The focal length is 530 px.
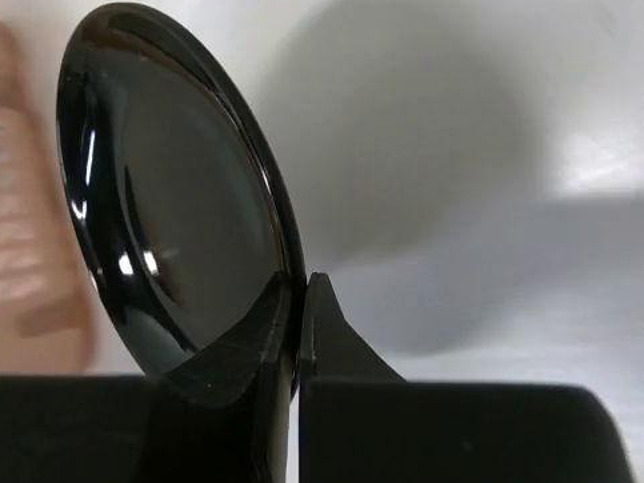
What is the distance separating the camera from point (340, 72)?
21.3 cm

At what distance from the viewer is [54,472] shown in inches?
1.20

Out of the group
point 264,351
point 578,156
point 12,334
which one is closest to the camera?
point 264,351

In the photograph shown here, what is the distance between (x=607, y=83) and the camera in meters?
0.148

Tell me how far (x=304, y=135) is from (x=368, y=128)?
0.037 meters

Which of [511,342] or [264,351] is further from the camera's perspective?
[511,342]

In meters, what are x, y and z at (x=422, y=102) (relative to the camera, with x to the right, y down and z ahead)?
(0.037, -0.051, 0.190)

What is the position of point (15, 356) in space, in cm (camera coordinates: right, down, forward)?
(-23.5, 8.8, 40.1)

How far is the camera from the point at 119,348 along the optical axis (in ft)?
1.358

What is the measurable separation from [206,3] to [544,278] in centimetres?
20.8

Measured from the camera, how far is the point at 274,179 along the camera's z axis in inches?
5.25

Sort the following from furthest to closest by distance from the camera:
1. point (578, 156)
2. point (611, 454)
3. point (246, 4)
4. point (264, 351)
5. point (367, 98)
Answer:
1. point (246, 4)
2. point (367, 98)
3. point (578, 156)
4. point (264, 351)
5. point (611, 454)

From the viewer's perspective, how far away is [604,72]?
5.82 inches

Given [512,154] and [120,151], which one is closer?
[512,154]

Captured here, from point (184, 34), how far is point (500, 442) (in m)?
0.137

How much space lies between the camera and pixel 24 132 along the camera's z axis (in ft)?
1.456

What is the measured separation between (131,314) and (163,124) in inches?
3.53

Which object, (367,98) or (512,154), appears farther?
(367,98)

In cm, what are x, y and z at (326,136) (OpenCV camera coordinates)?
(0.2, -4.5, 22.5)

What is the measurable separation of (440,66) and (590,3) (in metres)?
0.051

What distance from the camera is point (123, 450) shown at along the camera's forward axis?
0.102 ft

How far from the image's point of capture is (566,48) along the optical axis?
153 millimetres

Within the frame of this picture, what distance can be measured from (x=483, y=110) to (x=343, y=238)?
0.083 metres
